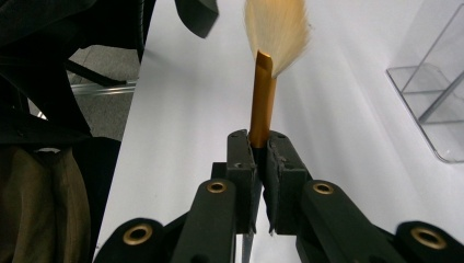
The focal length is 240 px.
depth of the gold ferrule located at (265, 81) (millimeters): 82
